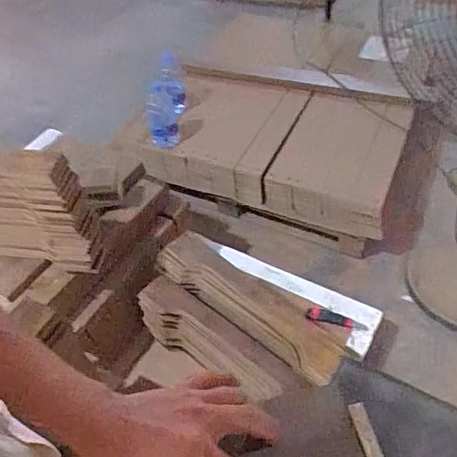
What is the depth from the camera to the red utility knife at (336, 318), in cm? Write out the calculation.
Edge pixels: (305, 314), (367, 327)
True span across the view ≈ 19.1 cm
Span in the image = sqrt((367 - 305)^2 + (327 - 314)^2) = 63 px
Focal length ≈ 480 px
Distance = focal length * true span / span in the image = 480 * 19.1 / 63 = 145.5 cm
